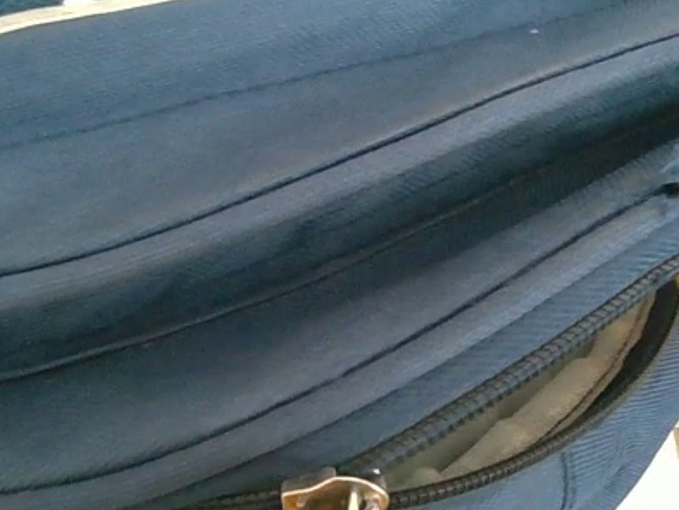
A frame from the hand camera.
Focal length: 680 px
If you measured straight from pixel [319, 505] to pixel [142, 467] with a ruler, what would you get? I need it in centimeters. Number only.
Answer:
2.4
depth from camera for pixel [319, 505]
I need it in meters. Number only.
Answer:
0.084
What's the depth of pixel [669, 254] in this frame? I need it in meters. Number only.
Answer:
0.106
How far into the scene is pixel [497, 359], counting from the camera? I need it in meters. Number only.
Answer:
0.098
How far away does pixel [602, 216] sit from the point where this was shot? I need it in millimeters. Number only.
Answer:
103
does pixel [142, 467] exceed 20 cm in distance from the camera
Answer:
no
